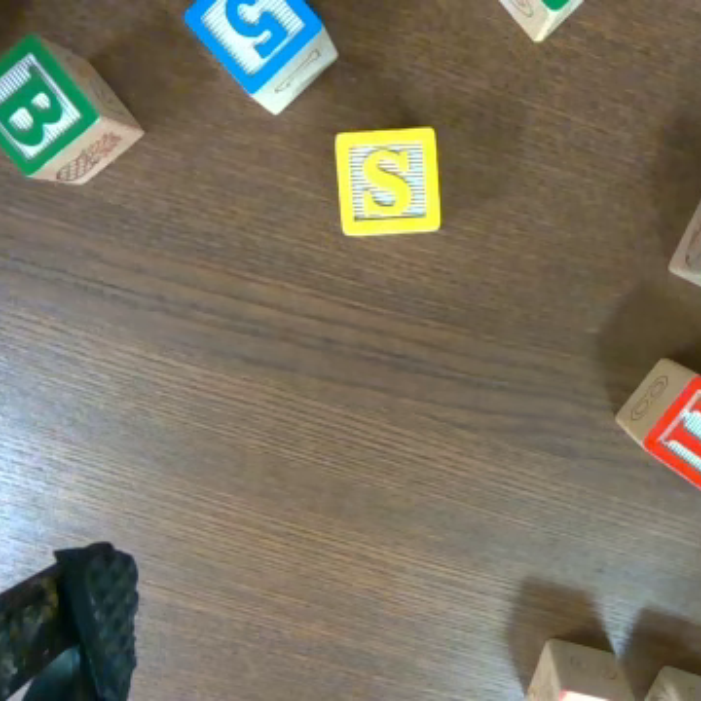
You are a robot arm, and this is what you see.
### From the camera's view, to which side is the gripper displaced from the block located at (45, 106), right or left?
right

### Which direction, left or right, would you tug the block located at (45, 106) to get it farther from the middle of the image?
left

